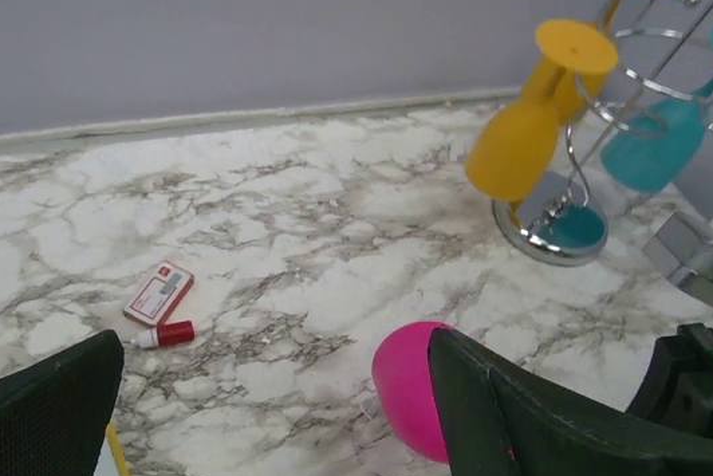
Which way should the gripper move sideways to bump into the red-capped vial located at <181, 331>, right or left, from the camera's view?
left

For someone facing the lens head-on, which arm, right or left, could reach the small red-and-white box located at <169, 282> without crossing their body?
right

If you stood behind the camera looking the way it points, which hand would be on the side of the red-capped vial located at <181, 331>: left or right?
left

